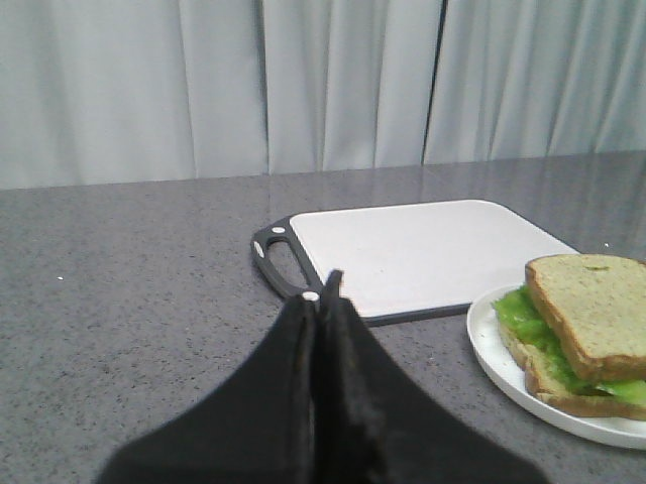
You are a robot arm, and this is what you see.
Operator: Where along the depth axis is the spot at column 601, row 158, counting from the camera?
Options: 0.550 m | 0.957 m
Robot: 0.957 m
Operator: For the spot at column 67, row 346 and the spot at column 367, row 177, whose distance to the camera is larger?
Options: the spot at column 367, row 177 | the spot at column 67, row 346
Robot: the spot at column 367, row 177
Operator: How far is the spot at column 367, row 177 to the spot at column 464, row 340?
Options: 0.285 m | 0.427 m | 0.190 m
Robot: 0.427 m
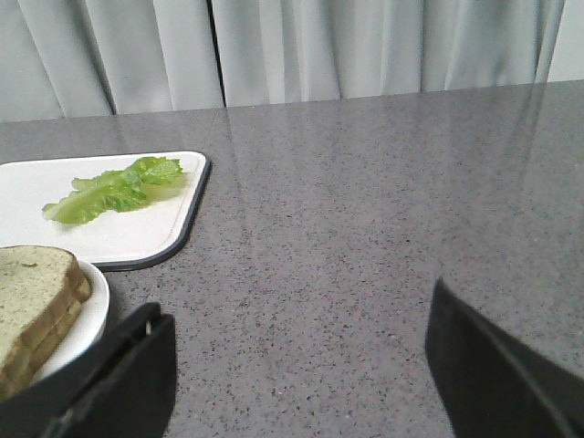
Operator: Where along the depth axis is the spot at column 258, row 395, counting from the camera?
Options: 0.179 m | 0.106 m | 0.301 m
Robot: 0.301 m
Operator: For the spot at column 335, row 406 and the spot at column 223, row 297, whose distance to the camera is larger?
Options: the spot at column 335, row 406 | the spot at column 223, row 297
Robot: the spot at column 223, row 297
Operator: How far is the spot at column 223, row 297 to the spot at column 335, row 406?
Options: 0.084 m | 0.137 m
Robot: 0.137 m
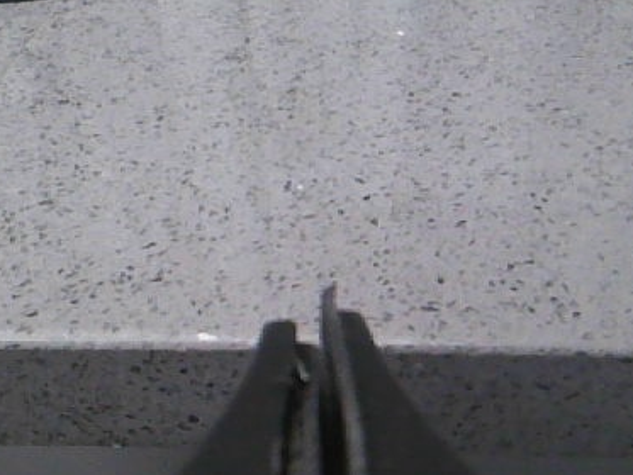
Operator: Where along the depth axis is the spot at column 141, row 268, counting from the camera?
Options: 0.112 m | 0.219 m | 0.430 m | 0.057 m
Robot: 0.219 m
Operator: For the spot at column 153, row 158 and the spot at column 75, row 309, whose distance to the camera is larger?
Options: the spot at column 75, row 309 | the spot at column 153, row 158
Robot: the spot at column 153, row 158
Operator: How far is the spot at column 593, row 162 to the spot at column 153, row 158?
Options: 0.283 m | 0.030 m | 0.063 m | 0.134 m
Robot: 0.134 m
